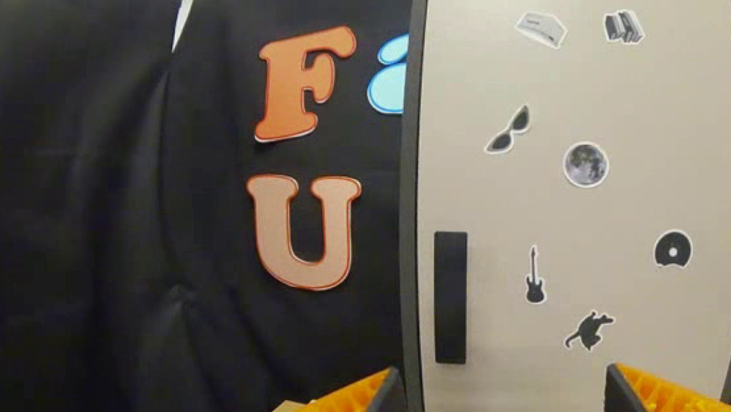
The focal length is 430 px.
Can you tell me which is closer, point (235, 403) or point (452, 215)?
point (452, 215)

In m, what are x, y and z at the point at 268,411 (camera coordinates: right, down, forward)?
(-0.315, 0.642, 1.070)

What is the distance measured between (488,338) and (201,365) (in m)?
1.01

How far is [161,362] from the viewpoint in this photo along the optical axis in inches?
41.13

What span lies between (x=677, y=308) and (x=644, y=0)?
369mm

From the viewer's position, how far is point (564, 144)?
353 millimetres

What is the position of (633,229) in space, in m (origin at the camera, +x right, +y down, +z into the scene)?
(0.241, 0.027, 0.337)

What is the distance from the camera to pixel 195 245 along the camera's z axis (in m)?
1.12

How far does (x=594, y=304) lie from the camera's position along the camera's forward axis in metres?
0.35

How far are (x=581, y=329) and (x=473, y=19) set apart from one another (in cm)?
36.1

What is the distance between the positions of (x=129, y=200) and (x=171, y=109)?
316mm

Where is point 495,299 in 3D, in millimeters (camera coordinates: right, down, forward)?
(114, 99, 372)

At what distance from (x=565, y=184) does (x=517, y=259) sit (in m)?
0.09

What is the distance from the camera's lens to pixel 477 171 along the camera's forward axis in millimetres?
374

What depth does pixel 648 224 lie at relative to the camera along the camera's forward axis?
1.093 ft

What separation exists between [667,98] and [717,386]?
0.37m

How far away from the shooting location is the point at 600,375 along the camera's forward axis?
0.35 m

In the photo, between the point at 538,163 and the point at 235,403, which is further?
the point at 235,403

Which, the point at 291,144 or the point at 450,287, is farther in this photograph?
the point at 291,144

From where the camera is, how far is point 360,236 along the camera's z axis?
3.187 feet

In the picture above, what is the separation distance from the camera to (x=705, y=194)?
0.32 m
